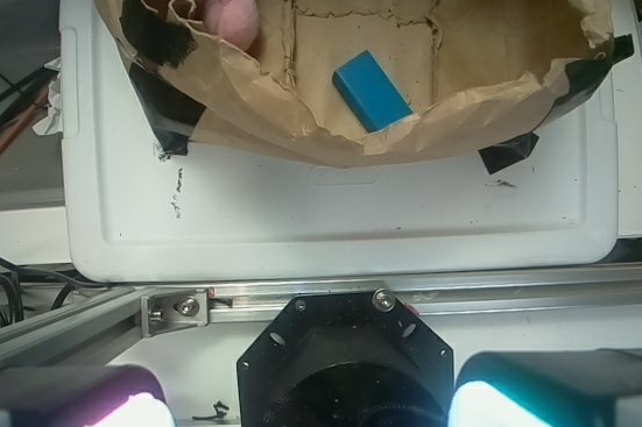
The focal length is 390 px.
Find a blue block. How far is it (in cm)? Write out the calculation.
Pixel: (360, 80)
Edges: (350, 108), (389, 80)
Size in pixels = sqrt((389 - 350)**2 + (108 - 80)**2) = 48 px
Physical size ~ 3.3 cm
Depth = focal length * physical size / size in pixels = 390 * 3.3 / 48 = 26.8 cm
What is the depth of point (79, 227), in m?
0.291
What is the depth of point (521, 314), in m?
0.285
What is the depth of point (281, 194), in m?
0.284
